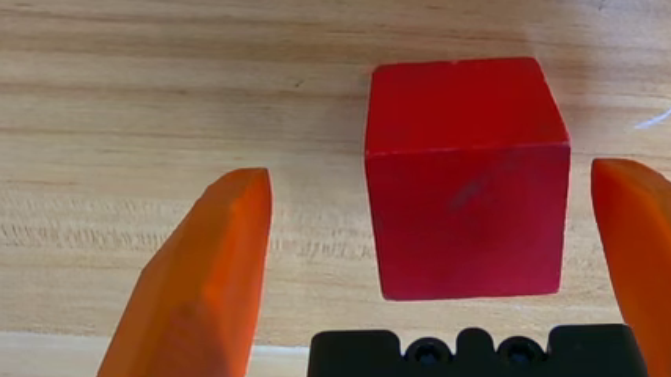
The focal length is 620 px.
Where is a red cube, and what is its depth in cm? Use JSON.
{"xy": [469, 176], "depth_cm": 12.1}
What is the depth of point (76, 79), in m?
0.156
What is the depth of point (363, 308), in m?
0.198
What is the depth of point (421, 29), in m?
0.148
